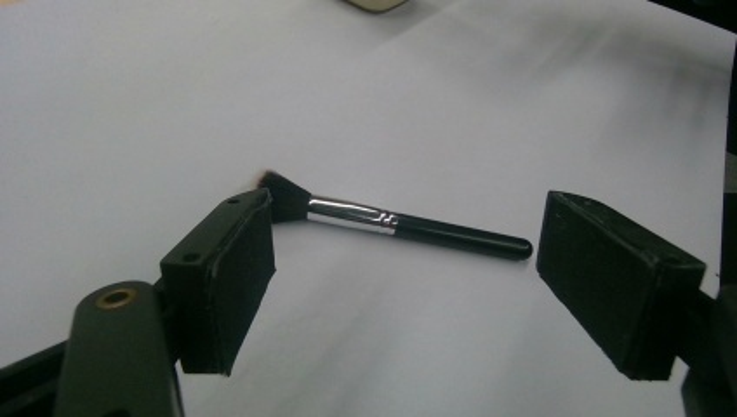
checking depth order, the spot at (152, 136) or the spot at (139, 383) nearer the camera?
spot at (139, 383)
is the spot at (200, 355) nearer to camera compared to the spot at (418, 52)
Yes.
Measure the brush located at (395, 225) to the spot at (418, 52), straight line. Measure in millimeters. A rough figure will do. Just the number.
191
